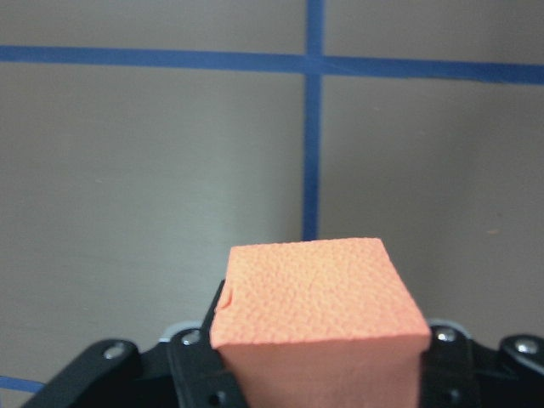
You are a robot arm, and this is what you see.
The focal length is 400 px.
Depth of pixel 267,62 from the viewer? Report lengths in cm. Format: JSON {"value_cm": 22.5}
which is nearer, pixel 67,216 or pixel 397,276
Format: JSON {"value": "pixel 397,276"}
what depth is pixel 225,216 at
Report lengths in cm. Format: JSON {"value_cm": 24.7}
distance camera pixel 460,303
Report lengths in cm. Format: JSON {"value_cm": 23.4}
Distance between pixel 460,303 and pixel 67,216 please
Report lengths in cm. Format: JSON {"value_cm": 25.5}
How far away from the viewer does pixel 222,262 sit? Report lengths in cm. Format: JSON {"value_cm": 25.4}
